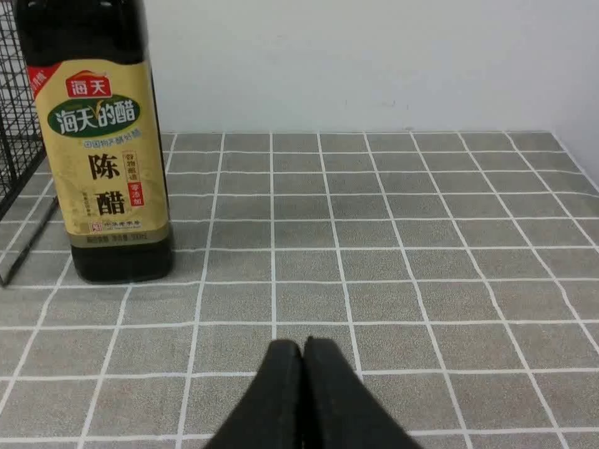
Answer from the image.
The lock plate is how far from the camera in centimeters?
No lock plate in this image

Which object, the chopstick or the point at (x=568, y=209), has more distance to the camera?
No chopstick in this image

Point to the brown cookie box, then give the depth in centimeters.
Brown cookie box not found

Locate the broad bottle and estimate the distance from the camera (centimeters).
(x=100, y=156), 32.2 cm

